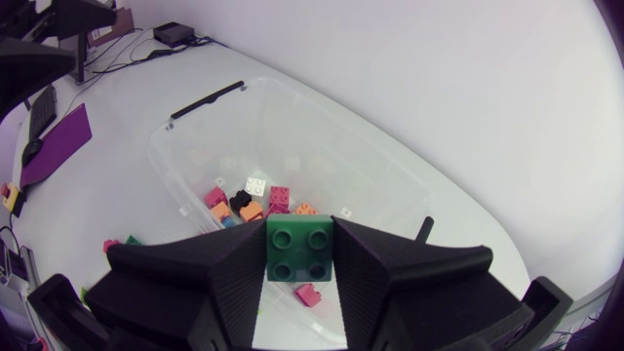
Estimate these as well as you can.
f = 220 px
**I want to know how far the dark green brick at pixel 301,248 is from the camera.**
About 9.3cm.

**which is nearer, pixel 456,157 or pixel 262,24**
Pixel 456,157.

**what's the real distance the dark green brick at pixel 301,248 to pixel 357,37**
About 50.9cm.

